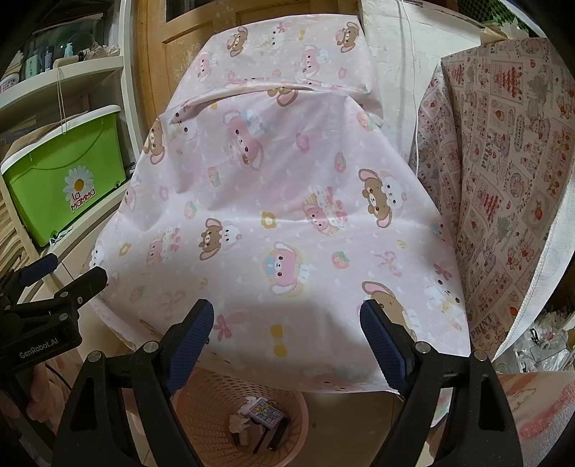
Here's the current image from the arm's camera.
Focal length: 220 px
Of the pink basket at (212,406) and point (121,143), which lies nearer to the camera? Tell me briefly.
It's the pink basket at (212,406).
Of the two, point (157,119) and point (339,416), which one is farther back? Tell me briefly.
I'd go with point (339,416).
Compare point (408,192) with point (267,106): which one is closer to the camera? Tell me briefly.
I'd say point (267,106).
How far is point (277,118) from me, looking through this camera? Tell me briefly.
Looks like 10.1 inches.
